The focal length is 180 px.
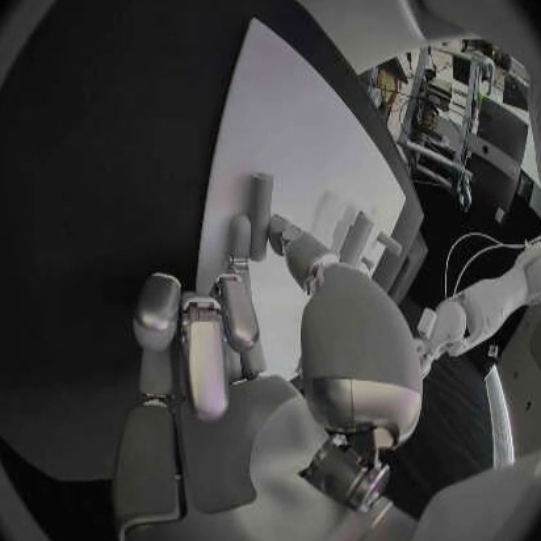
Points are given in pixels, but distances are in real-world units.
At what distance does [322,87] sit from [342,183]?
78 mm

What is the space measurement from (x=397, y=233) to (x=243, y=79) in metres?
0.432

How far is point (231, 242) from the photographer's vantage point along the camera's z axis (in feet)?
0.393

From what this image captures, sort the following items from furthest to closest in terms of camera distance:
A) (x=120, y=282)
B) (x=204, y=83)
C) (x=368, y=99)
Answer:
(x=368, y=99) > (x=120, y=282) > (x=204, y=83)

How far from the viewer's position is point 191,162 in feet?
0.299

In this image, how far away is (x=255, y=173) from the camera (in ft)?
0.356

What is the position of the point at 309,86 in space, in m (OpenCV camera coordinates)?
(0.028, -0.106, 0.098)

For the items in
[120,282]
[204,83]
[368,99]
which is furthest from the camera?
[368,99]

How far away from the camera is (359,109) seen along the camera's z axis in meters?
0.132

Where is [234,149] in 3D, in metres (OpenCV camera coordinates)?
(-0.022, -0.059, 0.096)

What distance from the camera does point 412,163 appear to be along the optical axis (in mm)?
931

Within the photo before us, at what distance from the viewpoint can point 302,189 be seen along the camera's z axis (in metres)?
0.139

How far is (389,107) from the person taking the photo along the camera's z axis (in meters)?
0.976

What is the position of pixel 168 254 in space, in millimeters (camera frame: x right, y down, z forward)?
(-70, -9, 108)

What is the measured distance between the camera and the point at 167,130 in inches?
2.97

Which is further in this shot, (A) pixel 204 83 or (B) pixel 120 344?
(B) pixel 120 344

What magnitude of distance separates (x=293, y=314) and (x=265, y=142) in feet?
0.555

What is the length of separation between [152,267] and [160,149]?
0.063 metres

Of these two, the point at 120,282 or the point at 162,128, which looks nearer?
the point at 162,128

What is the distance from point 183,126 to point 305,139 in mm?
86

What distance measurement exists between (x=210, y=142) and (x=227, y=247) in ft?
0.193

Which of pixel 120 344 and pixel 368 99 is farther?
pixel 368 99

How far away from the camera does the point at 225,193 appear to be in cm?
10.6
